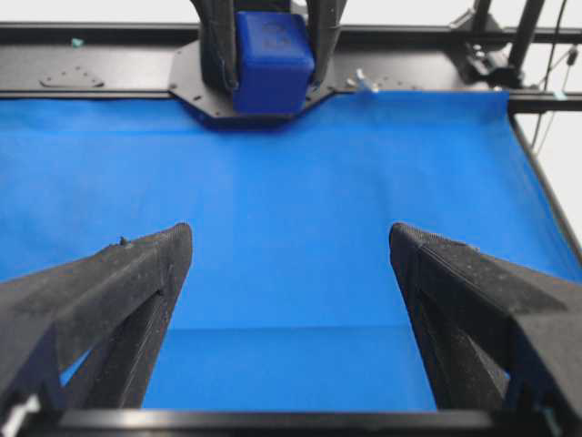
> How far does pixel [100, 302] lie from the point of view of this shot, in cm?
10.7 cm
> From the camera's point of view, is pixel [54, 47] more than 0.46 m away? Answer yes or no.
Yes
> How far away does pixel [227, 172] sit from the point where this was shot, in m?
0.619 m
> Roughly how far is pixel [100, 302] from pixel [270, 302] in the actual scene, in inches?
15.9 in
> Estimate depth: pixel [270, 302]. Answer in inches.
19.9 in
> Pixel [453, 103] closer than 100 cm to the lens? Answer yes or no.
Yes
